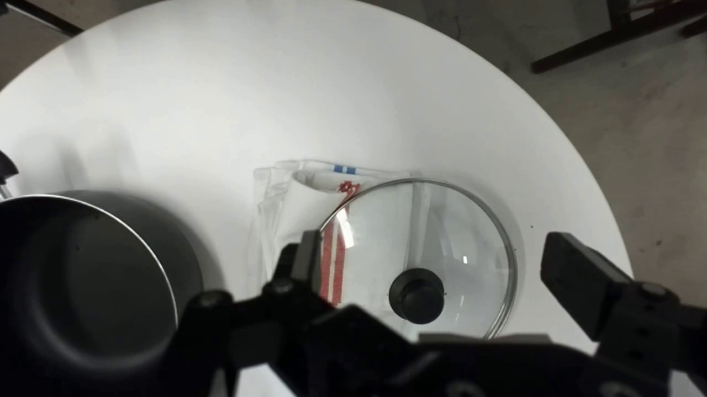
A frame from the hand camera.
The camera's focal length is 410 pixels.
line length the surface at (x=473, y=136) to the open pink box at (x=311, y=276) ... no open pink box visible
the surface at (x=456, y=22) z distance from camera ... 1.204 metres
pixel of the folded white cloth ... (x=309, y=212)
